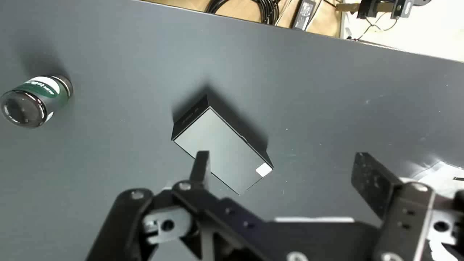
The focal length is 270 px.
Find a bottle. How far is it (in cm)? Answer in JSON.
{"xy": [40, 98], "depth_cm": 40.8}
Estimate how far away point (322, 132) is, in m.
0.636
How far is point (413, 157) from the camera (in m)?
0.713
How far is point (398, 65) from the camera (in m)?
0.583
